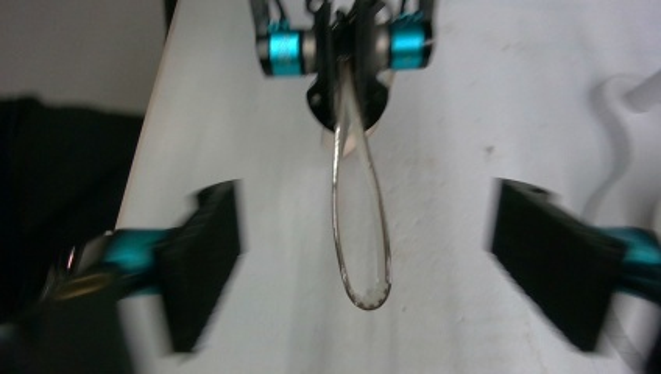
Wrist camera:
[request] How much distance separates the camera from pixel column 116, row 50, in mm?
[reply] 851
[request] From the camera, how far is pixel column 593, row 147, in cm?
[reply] 27.3
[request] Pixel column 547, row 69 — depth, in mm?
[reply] 303
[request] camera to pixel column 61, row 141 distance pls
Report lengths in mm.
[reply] 373
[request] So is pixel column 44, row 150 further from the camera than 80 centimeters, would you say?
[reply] no
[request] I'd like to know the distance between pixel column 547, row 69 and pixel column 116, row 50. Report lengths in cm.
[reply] 94.9
